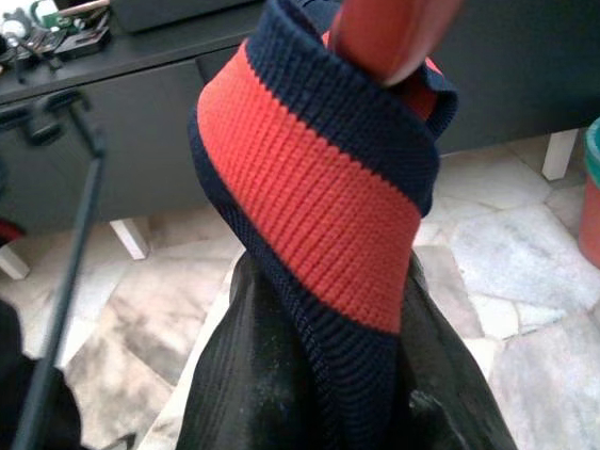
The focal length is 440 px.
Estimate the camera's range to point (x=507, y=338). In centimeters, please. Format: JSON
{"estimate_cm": 83.1}
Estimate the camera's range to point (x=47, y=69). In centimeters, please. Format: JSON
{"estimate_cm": 84.7}
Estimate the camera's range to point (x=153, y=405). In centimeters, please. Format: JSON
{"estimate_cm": 88.5}
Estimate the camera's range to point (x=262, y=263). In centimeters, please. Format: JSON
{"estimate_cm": 6.3}
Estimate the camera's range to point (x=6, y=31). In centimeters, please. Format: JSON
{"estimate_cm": 103.5}
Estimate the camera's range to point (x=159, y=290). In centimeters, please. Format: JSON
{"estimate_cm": 111.1}
